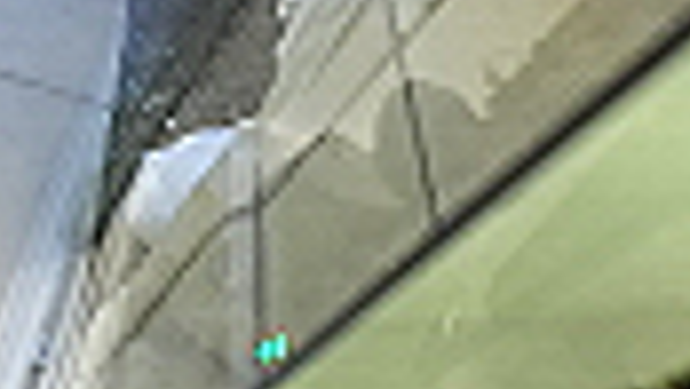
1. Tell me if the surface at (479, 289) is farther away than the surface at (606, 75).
Yep
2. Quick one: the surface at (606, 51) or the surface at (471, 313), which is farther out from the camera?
The surface at (471, 313)
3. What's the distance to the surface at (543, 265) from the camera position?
5.9 inches
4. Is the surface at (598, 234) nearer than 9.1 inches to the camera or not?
Yep
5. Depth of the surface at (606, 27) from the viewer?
5.8 inches
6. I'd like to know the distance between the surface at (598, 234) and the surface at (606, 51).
1.5 inches
